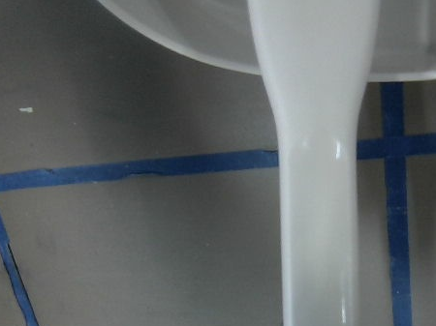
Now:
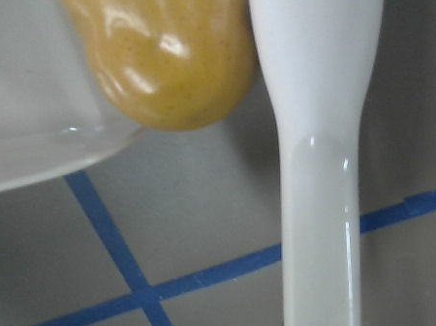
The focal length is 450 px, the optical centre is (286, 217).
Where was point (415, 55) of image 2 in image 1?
out of view
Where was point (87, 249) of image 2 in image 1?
out of view
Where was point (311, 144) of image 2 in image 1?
moved
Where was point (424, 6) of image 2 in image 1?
out of view
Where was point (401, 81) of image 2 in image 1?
out of view
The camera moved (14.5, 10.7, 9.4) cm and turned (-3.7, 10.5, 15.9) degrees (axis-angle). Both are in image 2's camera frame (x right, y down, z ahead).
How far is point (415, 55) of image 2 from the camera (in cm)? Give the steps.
Same point in image 1: out of view, so can't triangulate
Estimated depth ≈ 18.5 cm
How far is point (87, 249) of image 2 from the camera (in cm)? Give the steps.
Same point in image 1: out of view, so can't triangulate
Estimated depth ≈ 21.0 cm
